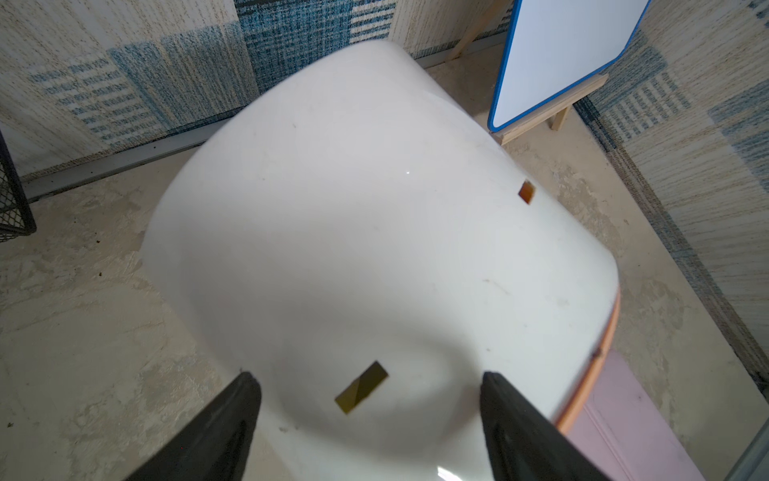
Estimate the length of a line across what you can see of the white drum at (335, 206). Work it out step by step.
Real size: about 15.0 cm
Edge pixels: (257, 99), (478, 401)
Size in pixels = sqrt((478 - 257)^2 + (401 - 99)^2) = 374 px
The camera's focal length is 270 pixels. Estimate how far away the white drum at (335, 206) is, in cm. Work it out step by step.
Depth = focal length * real size / size in pixels = 270 * 15.0 / 374 = 10.8 cm
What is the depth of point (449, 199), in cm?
11.7
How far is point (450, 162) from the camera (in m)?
0.123
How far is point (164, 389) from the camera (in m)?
0.279
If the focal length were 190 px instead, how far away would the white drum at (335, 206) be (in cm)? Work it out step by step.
Depth = focal length * real size / size in pixels = 190 * 15.0 / 374 = 7.6 cm
